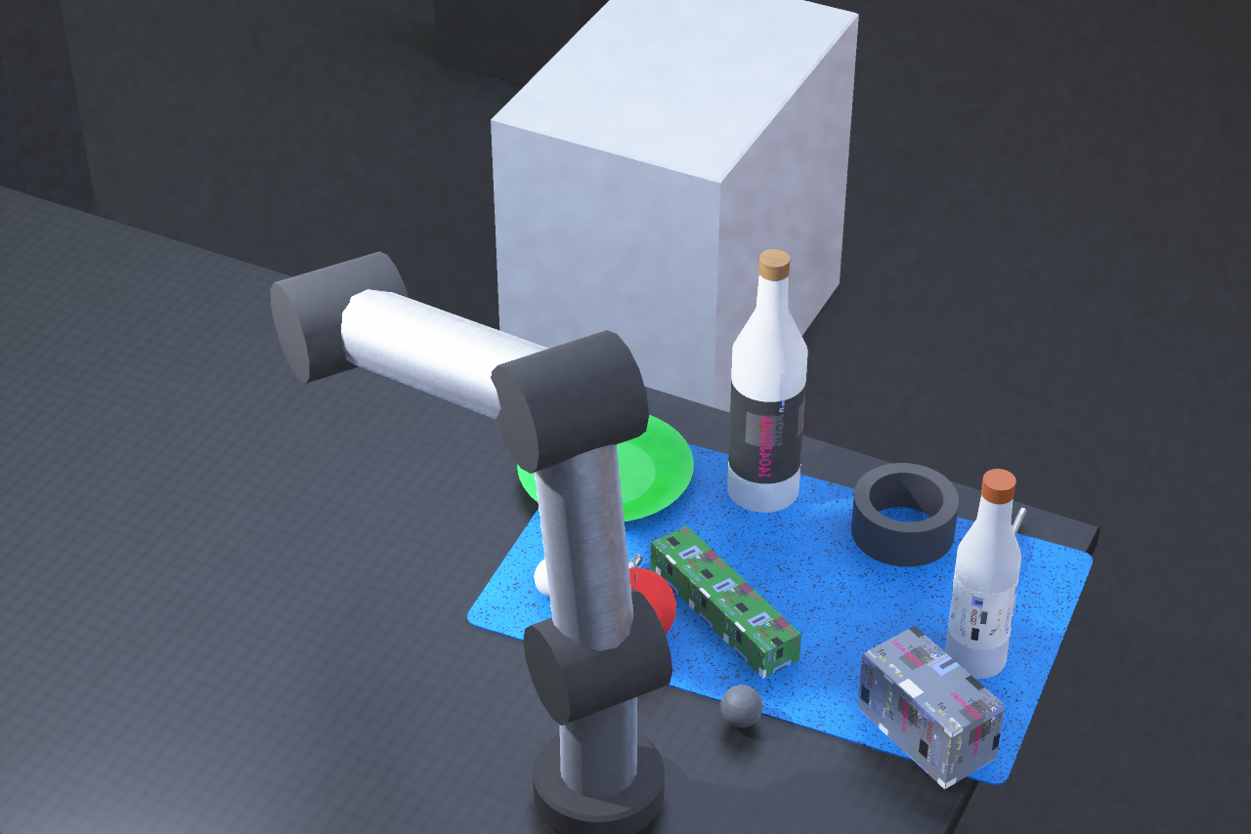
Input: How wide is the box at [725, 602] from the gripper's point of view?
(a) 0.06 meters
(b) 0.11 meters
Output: a
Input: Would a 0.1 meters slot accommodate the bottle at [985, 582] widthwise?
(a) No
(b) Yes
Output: b
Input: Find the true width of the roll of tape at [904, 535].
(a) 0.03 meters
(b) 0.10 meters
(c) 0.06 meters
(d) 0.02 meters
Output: b
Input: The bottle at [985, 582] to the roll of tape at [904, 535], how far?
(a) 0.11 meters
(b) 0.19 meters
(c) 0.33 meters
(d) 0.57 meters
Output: b
